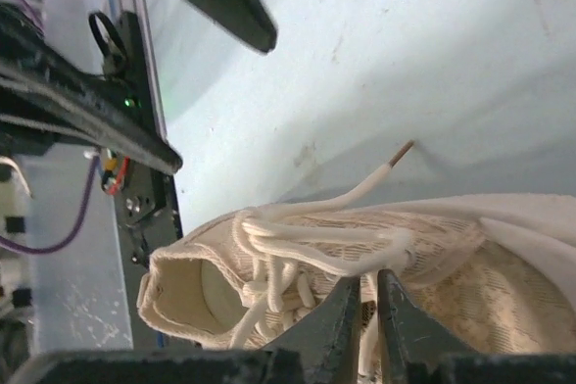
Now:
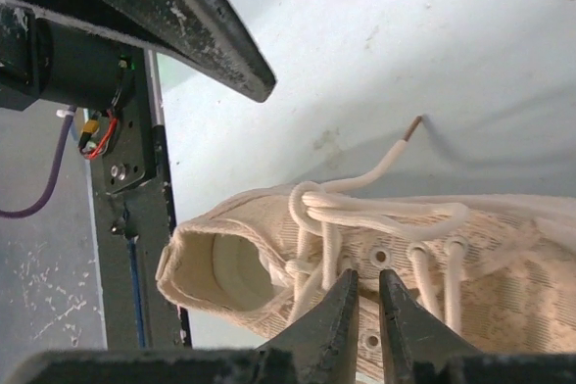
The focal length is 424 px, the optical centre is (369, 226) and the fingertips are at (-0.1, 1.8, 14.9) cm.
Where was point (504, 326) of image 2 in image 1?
[469, 338]
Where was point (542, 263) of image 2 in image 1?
[491, 267]
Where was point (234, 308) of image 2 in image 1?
[212, 328]
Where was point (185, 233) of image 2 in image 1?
[158, 260]
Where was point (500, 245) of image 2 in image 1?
[444, 251]
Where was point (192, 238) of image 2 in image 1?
[166, 264]
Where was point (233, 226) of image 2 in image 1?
[199, 250]
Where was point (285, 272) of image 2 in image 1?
[243, 293]
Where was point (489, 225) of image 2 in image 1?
[433, 230]
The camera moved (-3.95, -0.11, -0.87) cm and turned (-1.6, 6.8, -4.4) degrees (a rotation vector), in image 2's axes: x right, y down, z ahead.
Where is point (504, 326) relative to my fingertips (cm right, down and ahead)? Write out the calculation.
Same point in image 1: (469, 338)
Lens distortion: small
With the camera's turn undone = (469, 338) rotated by (1.6, -6.8, 4.4) degrees = (408, 329)
Parallax in x = 408 - 504 = -96 px
Pixels from centre = 408 - 369 = 39 px
Depth = (focal length * move right - pixels from centre * move ahead) / parallax = (424 * (-3.95) - 39 * (-0.87)) / (-96) = (-1674.8 - (-33.93)) / (-96) = -1640.87 / (-96) = 17.1 cm
Right of the camera = (x - centre x) * depth / focal length = (504 - 369) * 17.1 / 424 = 5.4 cm
Down from the camera = (y - centre y) * depth / focal length = (326 - 226) * 17.1 / 424 = 4.0 cm
From the fingertips = (right, down, depth) - fingertips = (5.4, 4.0, 17.1) - (-0.1, 1.8, 14.9) = (5.5, 2.2, 2.2) cm
Between the fingers? no
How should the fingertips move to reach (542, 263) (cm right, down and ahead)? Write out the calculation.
Same point in image 1: (491, 267)
Lens distortion: small
With the camera's turn undone = (491, 267) rotated by (1.6, -6.8, 4.4) degrees = (435, 261)
Parallax in x = 435 - 542 = -107 px
Pixels from centre = 435 - 369 = 66 px
Depth = (focal length * move right - pixels from centre * move ahead) / parallax = (424 * (-3.95) - 66 * (-0.87)) / (-107) = (-1674.8 - (-57.42)) / (-107) = -1617.38 / (-107) = 15.1 cm
Right of the camera = (x - centre x) * depth / focal length = (542 - 369) * 15.1 / 424 = 6.2 cm
Down from the camera = (y - centre y) * depth / focal length = (263 - 226) * 15.1 / 424 = 1.3 cm
From the fingertips = (right, down, depth) - fingertips = (6.2, 1.3, 15.1) - (-0.1, 1.8, 14.9) = (6.3, -0.5, 0.2) cm
Between the fingers? no
